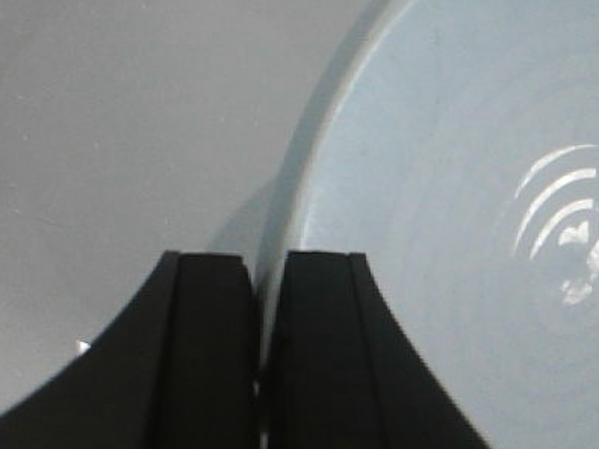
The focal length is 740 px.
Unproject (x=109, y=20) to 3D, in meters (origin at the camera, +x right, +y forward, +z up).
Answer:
(-0.053, 0.202, 0.057)

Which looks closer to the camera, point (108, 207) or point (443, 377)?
point (443, 377)

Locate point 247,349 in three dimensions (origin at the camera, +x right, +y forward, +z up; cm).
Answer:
(-0.6, 9.2, -1.5)

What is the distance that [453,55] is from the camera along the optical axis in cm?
13.4

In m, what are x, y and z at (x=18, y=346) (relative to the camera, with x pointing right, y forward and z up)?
(-0.076, 0.204, -0.033)

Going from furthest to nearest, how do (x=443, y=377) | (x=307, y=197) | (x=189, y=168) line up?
(x=189, y=168) > (x=443, y=377) > (x=307, y=197)

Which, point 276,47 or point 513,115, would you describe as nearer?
point 513,115

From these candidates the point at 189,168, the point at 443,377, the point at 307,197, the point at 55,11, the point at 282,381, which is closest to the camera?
the point at 282,381

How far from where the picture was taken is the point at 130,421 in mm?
75

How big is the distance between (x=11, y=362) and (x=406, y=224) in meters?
0.123

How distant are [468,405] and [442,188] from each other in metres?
0.046

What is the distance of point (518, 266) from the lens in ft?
0.501

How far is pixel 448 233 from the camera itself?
143 mm

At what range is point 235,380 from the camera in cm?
8.7

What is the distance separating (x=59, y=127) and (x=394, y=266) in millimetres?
108

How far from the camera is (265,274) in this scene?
0.423 feet

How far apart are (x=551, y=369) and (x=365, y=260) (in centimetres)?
7.2

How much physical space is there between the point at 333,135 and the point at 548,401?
8.0 centimetres

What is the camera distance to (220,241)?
0.229 meters

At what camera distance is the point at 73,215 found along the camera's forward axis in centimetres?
20.6

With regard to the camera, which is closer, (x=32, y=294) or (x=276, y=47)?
(x=32, y=294)

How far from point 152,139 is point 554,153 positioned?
0.374 feet

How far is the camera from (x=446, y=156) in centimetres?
13.9
